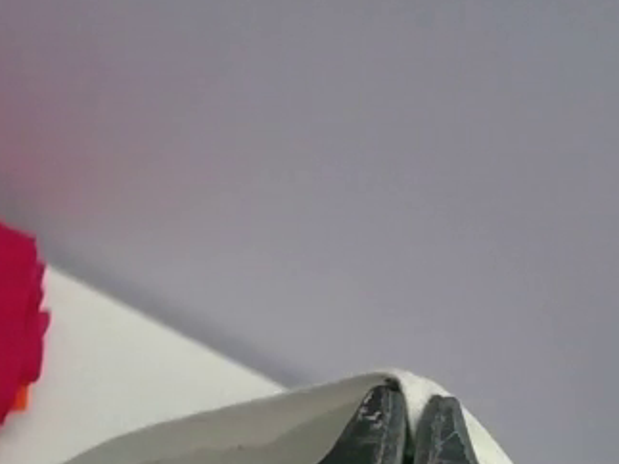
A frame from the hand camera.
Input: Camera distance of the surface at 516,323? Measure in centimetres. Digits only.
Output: 77.8
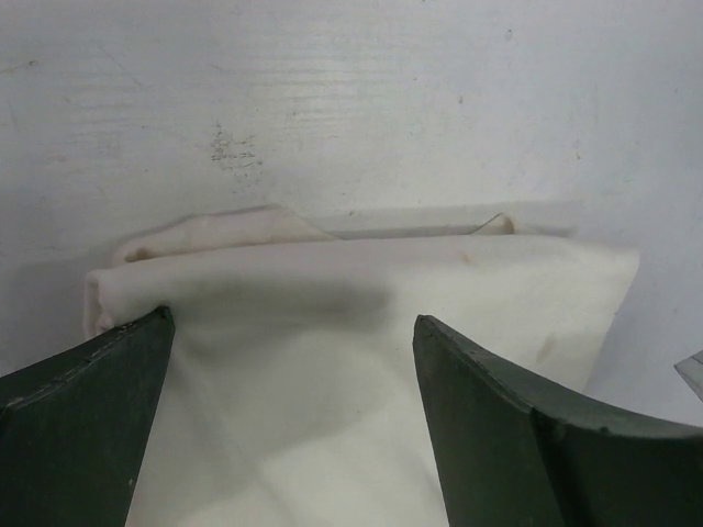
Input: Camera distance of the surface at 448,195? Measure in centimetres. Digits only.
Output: 22.1
